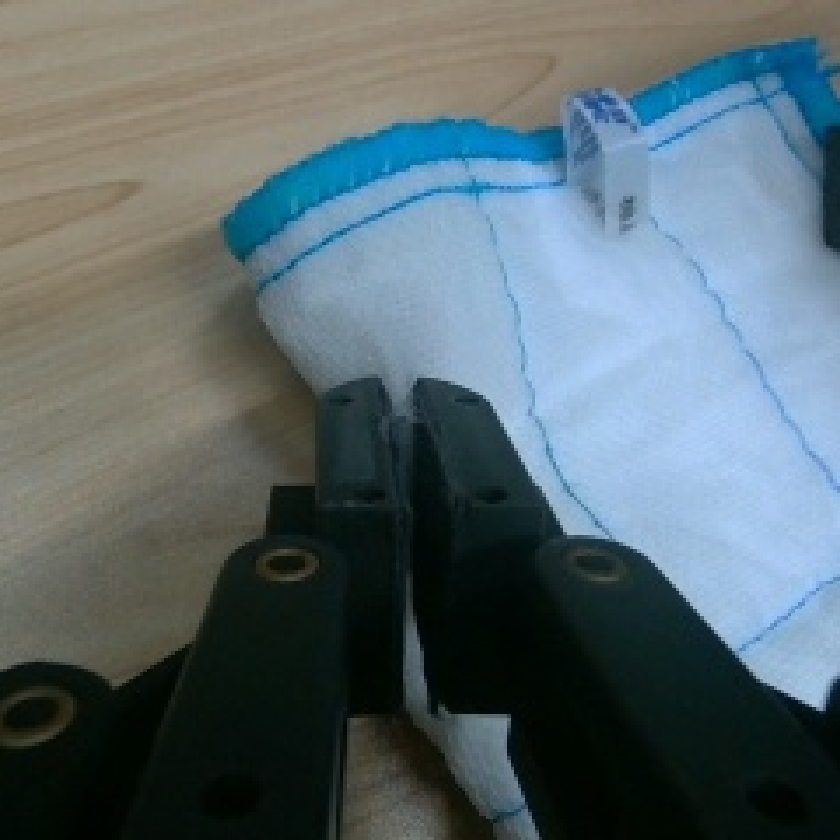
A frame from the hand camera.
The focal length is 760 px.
Is the small white tag at x=600, y=134 closer to the image's left edge than to its right edge? Return JSON. -> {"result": "no"}
To get the small white tag at x=600, y=134 more centred, should the arm rotate the camera a bit left? Return JSON. -> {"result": "no"}
Were the cloth at x=764, y=428 exchanged with an item placed at the very middle of the picture, in which direction, left or right, would the item be carried? Return JSON. -> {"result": "right"}
Compared with panning right, does panning the camera left carry more or less chance of the cloth at x=764, y=428 blocking the middle of the view? Return JSON. -> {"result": "less"}
